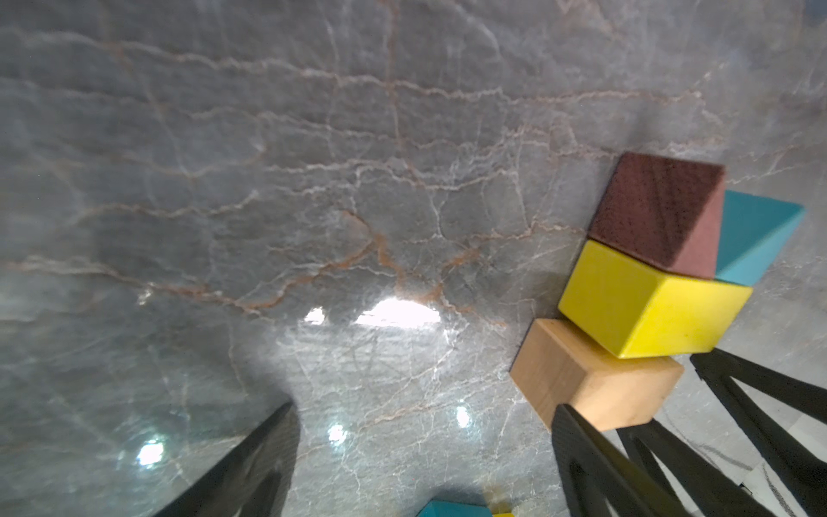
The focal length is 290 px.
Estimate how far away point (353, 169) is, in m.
0.064
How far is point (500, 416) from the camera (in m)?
0.122
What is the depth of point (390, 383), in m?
0.093
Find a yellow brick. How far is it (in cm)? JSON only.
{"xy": [650, 313], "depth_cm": 8.4}
